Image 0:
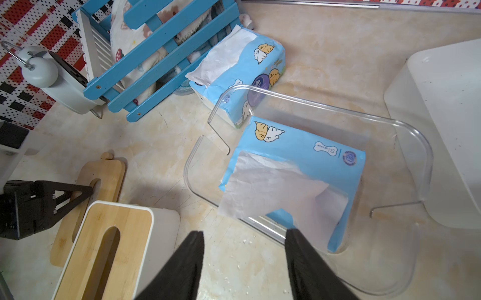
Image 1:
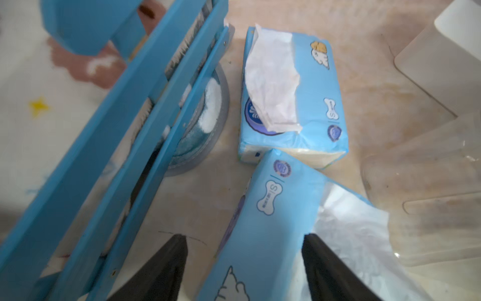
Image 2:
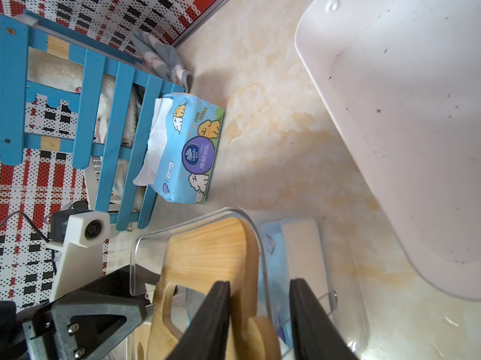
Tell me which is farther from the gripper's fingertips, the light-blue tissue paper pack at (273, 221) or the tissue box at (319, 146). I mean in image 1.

The tissue box.

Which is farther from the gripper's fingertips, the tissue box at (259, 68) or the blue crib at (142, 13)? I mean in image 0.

The blue crib.

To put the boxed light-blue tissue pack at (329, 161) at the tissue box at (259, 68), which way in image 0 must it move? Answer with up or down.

Up.

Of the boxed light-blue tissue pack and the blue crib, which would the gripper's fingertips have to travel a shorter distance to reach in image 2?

The boxed light-blue tissue pack.

